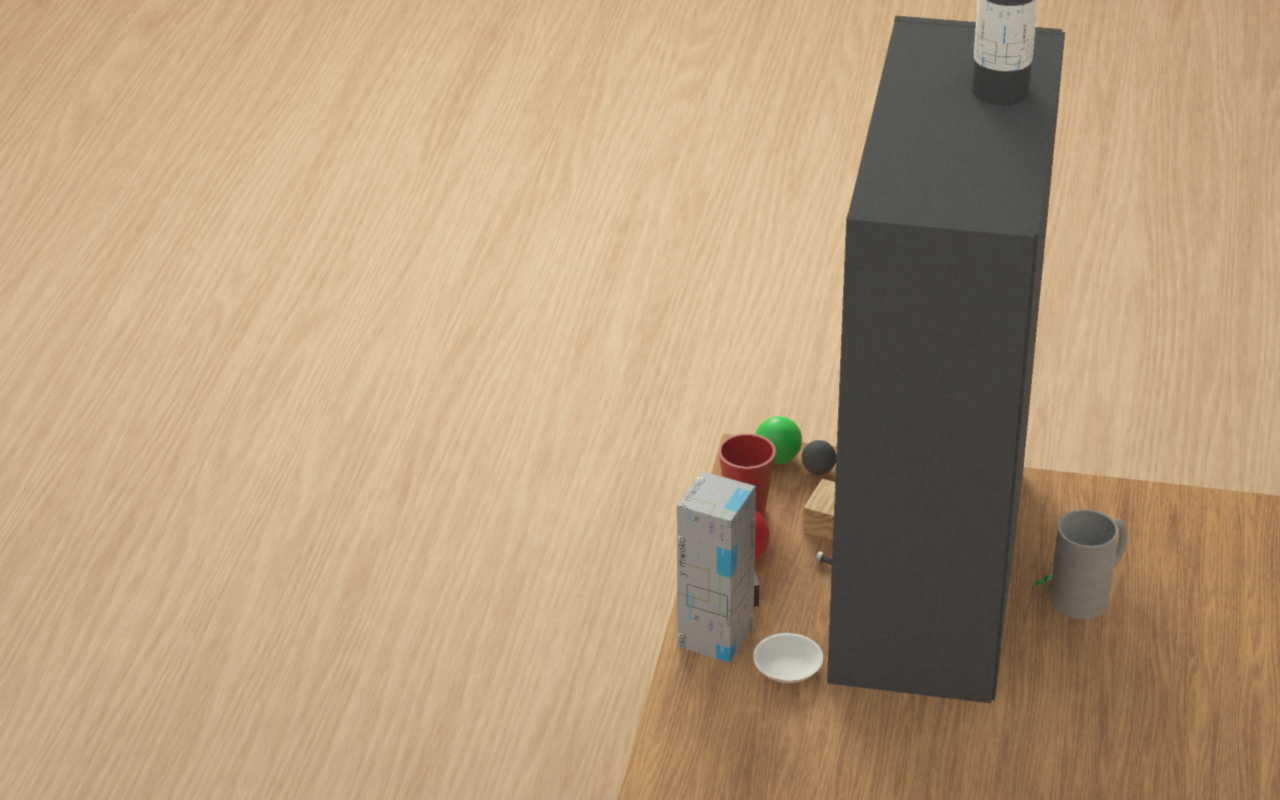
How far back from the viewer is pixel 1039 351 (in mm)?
4477

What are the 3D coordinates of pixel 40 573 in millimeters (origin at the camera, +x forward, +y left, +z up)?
(4043, 922, -267)

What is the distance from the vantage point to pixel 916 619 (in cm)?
283.4

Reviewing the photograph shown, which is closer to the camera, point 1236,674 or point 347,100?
point 1236,674

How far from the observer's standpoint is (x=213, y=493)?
4.20 m

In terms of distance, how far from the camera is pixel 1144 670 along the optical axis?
9.597 feet

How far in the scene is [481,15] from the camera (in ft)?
17.89

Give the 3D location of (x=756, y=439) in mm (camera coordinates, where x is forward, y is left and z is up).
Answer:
(3125, -138, -47)

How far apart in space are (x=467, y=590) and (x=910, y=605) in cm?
130.0

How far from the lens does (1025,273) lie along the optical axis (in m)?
2.55

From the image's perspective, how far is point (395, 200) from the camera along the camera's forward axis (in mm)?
4885

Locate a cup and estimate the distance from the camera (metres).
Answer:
(749, 463), 3.145 metres

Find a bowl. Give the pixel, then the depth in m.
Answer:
(788, 657), 2.943 m

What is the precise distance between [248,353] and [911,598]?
1.96m

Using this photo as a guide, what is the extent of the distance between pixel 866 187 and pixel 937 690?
61.4 centimetres

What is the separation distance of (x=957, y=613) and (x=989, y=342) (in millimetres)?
358

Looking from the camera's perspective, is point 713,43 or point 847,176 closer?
point 847,176

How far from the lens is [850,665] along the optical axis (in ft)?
9.49

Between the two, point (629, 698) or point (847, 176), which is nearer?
point (629, 698)
